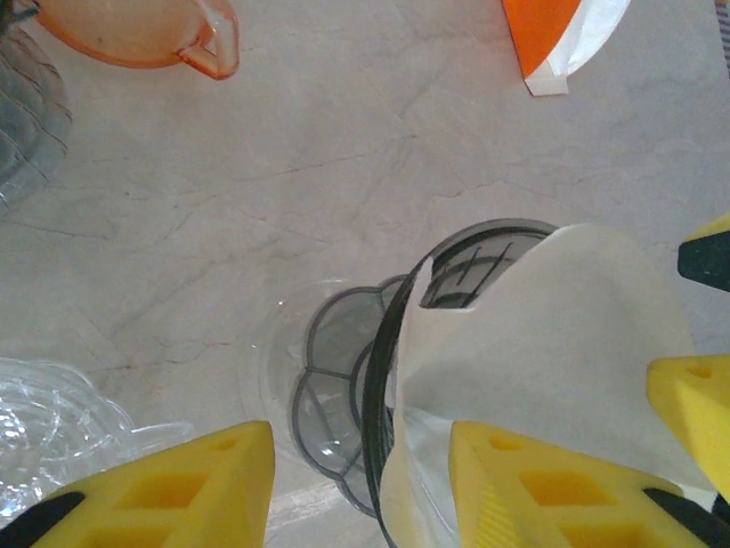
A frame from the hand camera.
From where this photo was taken, how far away is point (404, 195)? -> Roughly 315 millimetres from the viewpoint.
Which is closer to the camera if you compare point (508, 490) and point (31, 307)? -> Point (508, 490).
If you measured straight from point (31, 307) to point (404, 195) with a ruler, what would you get? -> I get 227 millimetres.
